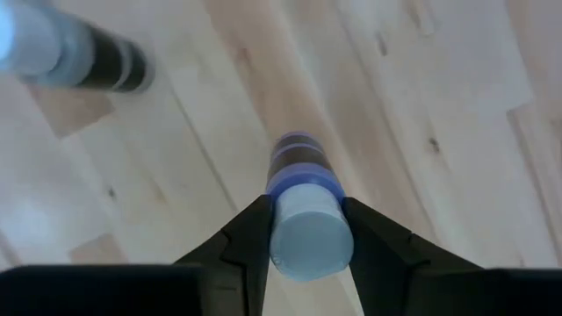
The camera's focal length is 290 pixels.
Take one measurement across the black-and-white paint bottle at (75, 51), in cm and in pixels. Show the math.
Real size ~ 3.0 cm
Edges: (72, 86), (78, 18)
Size in the image = sqrt((78 - 72)**2 + (86 - 18)**2) = 68 px
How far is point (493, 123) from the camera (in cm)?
19.7
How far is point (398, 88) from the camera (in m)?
0.194
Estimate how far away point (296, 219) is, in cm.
8.3
